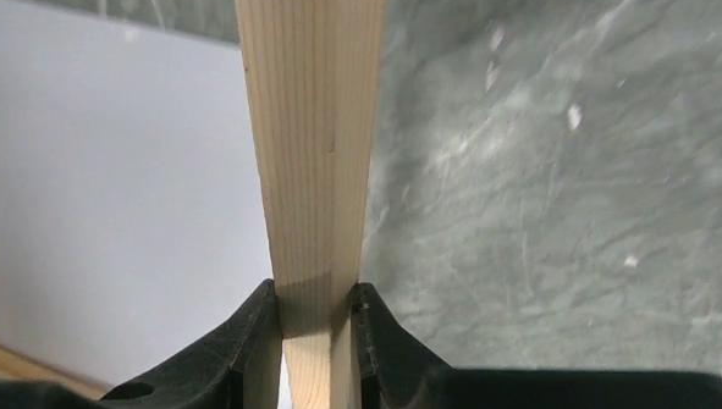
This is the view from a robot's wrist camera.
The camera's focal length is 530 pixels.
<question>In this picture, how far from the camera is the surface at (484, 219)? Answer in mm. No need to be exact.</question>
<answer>about 222 millimetres</answer>
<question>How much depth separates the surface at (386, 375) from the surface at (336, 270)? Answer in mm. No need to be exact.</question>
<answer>about 50 millimetres</answer>
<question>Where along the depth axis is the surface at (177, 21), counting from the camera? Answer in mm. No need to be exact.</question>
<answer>about 209 millimetres</answer>
